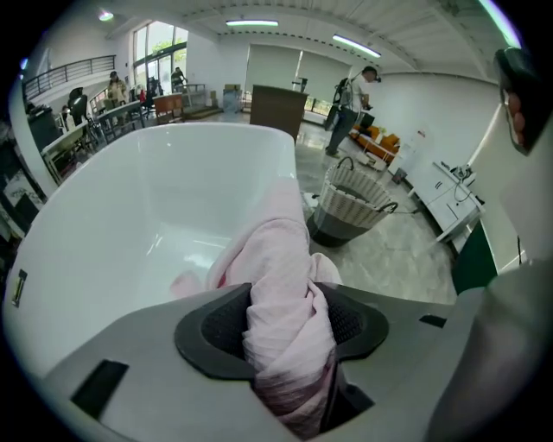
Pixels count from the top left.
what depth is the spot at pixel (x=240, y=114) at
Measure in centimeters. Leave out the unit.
350

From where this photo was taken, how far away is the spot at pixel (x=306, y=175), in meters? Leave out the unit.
1.41

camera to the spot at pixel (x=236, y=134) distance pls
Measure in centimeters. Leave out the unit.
38

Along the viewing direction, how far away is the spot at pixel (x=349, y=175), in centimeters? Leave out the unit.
77

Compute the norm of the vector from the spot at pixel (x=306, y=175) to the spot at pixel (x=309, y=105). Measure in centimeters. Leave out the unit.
467

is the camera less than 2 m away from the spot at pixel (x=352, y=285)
Yes

